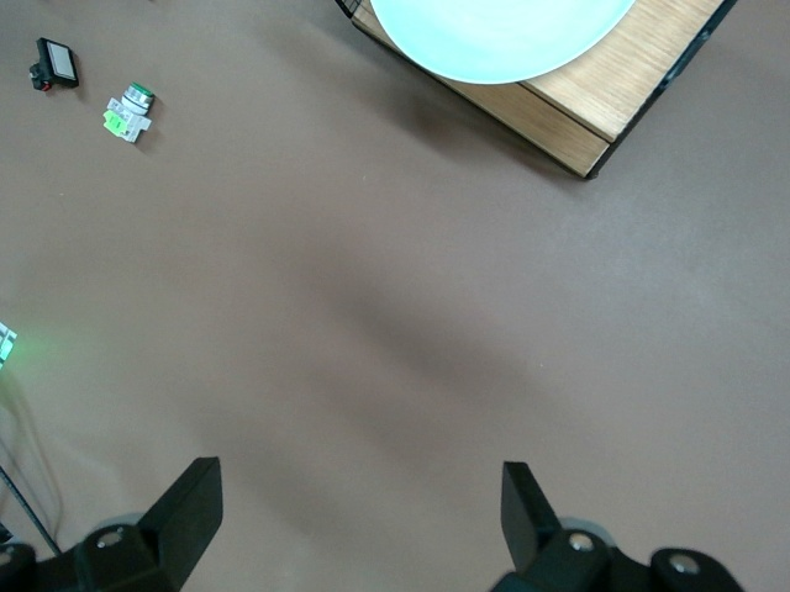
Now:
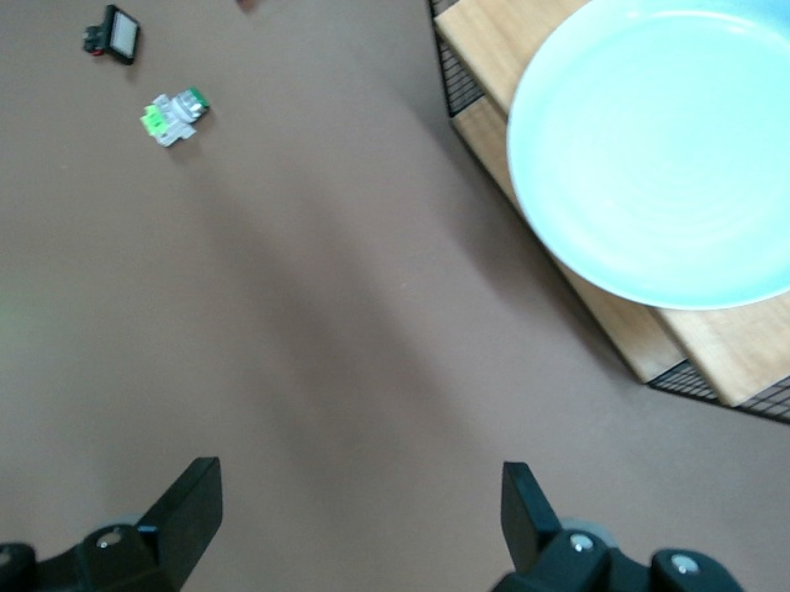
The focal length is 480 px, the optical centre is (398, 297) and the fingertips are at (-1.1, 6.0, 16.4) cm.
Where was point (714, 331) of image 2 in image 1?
[580, 86]
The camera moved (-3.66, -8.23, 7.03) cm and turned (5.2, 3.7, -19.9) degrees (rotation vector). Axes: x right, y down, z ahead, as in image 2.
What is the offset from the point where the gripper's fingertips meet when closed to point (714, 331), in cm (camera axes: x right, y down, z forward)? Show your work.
In image 1: (580, 86)
Lens distortion: small
Without the rotation = (580, 86) rotated by (-5.2, -3.7, 19.9) degrees = (591, 204)
Shift in y = 204 - 331 = -127 px
Pixels from centre = 204 - 297 = -93 px
Depth = (focal length · move down - pixels from centre · move ahead) / shift = (480 · (-8.23) - (-93) · 7.03) / (-127) = (-3950.4 - (-653.79)) / (-127) = -3296.61 / (-127) = 26.0 cm
Right of the camera ≈ 17.4 cm
Down from the camera ≈ 1.8 cm
From the fingertips = (right, down, depth) - fingertips = (17.4, 1.8, 26.0) - (-1.1, 6.0, 16.4) = (18.5, -4.2, 9.6) cm
Would closing now pinch that exact spot? no
